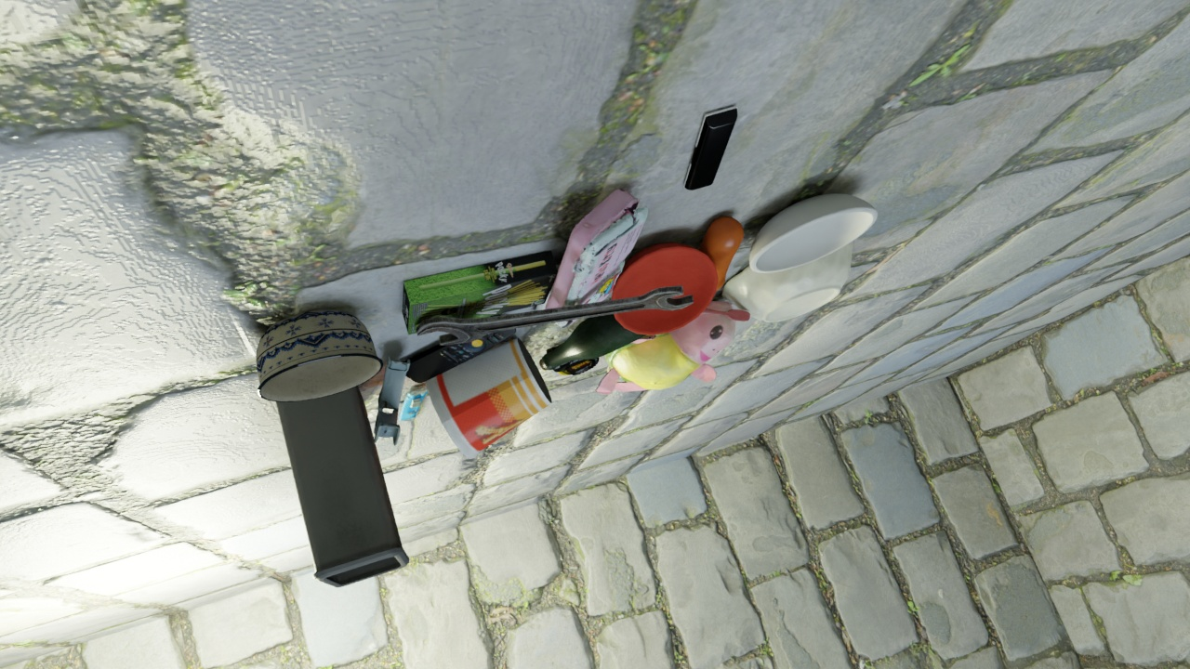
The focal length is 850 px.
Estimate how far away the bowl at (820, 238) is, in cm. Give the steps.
Edges: (749, 263), (876, 210)
Actual size ≈ 15.6 cm
Size in the image = √((876 - 749)² + (263 - 210)²) = 138 px
Distance from the camera = focal length × actual size / size in the image = 850 × 15.6 / 138 = 96.1 cm
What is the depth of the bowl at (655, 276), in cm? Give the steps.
Edges: (612, 289), (717, 289)
Actual size ≈ 11.6 cm
Size in the image = 717 - 612 = 105 px
Distance from the camera = focal length × actual size / size in the image = 850 × 11.6 / 105 = 93.9 cm
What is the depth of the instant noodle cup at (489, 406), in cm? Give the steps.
Edges: (442, 423), (537, 368)
Actual size ≈ 13.9 cm
Size in the image = √((537 - 442)² + (423 - 368)²) = 110 px
Distance from the camera = focal length × actual size / size in the image = 850 × 13.9 / 110 = 107.4 cm
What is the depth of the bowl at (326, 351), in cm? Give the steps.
Edges: (256, 358), (381, 358)
Actual size ≈ 11.9 cm
Size in the image = 381 - 256 = 125 px
Distance from the camera = focal length × actual size / size in the image = 850 × 11.9 / 125 = 80.9 cm
